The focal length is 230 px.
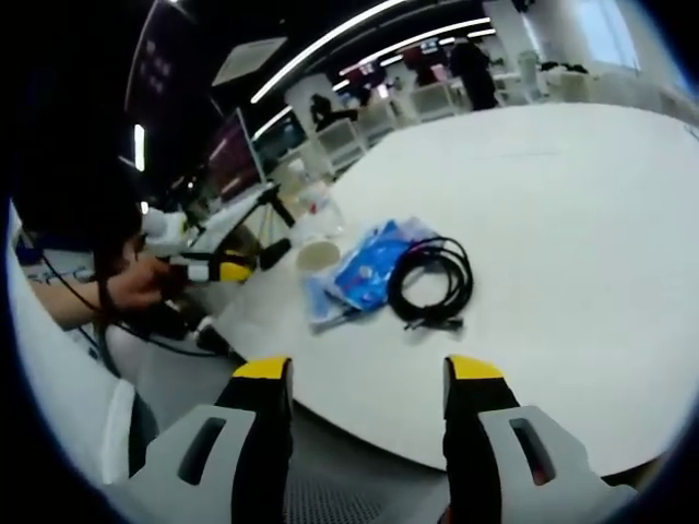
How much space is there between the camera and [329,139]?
2441 millimetres

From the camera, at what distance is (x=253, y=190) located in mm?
579

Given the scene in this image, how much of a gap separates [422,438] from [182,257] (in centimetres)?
37.4

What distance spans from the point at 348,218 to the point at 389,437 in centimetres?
44.4

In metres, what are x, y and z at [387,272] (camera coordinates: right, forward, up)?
(0.036, 0.307, -0.022)

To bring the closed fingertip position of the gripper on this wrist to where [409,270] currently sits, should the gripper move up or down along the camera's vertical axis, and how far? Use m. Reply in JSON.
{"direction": "up", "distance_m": 0.037}

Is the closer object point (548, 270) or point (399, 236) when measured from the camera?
point (548, 270)

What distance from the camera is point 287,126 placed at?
3881 mm

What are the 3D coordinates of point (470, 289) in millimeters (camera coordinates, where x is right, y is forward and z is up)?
(118, 229, -37)

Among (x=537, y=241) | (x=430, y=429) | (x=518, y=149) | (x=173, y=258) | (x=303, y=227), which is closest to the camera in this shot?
(x=430, y=429)

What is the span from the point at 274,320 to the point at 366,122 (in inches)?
118.35

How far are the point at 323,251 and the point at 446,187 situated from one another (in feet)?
0.889

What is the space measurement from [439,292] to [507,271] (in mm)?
86

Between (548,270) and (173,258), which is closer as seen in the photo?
(548,270)

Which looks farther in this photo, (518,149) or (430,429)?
(518,149)

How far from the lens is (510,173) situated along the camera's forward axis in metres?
0.363

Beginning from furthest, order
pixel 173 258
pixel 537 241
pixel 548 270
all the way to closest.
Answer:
pixel 173 258
pixel 537 241
pixel 548 270

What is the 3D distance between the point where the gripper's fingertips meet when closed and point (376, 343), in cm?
12.8

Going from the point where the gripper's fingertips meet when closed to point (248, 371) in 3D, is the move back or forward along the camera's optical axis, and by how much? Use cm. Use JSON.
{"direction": "back", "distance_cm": 4.3}

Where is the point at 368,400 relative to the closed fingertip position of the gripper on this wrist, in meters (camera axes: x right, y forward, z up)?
(-0.003, 0.070, -0.088)

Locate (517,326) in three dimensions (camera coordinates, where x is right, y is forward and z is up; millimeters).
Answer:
(150, 178, -69)

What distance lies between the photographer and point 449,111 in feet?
6.626

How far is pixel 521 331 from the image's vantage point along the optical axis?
0.172m

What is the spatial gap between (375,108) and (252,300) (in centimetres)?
303.7

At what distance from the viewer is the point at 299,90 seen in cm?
338.5

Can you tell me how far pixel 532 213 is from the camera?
0.266 m

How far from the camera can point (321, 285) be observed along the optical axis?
35.4 cm
